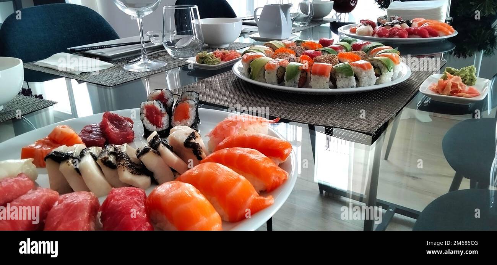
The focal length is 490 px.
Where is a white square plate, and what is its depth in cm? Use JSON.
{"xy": [453, 99], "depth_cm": 69.8}
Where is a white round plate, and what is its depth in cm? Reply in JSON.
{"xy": [320, 90], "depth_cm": 70.7}
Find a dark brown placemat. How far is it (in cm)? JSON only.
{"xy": [311, 104], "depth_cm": 70.3}
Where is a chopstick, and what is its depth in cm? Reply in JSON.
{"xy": [103, 46], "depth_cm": 103.0}
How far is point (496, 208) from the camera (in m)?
0.52
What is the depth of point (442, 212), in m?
0.50
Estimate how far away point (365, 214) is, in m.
0.50
